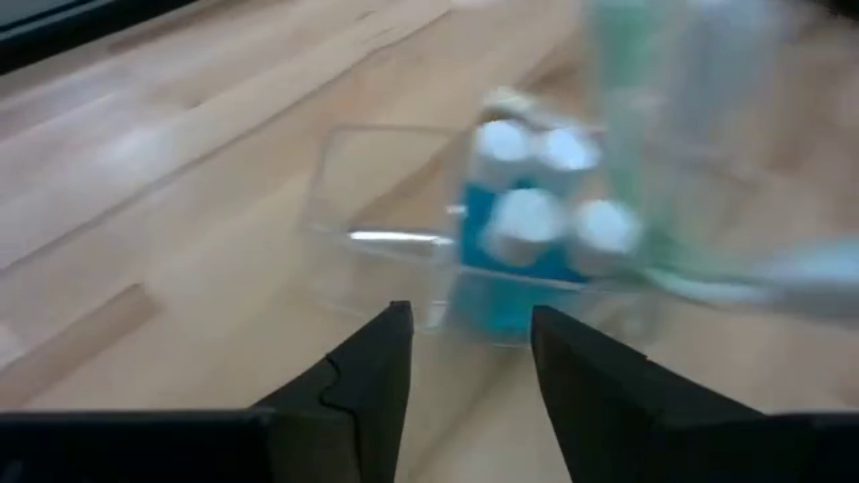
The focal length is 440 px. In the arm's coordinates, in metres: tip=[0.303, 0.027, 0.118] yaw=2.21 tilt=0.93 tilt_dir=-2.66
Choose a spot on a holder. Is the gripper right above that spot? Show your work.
Holder: at (508, 306)
Going straight down, the gripper lands at: (407, 413)
Gap right in the picture ≈ 0.035 m
Gap up in the picture ≈ 0.035 m
Picture right, in the arm's axes = (cos(yaw), sin(yaw)) = (cos(2.21), sin(2.21)) = (-0.597, 0.803)
Picture up, in the arm's axes = (-sin(yaw), cos(yaw)) = (-0.803, -0.597)
Move = gap right × picture right + gap up × picture up = 0.035 × (-0.597, 0.803) + 0.035 × (-0.803, -0.597) = (-0.049, 0.007) m
Goal = tip + move = (0.303, 0.027) + (-0.049, 0.007) = (0.254, 0.034) m
Distance to move = √((-0.049)² + 0.007²) = 0.049 m
Lined up (within 0.02 m)? 0.049 ≥ 0.02, so no
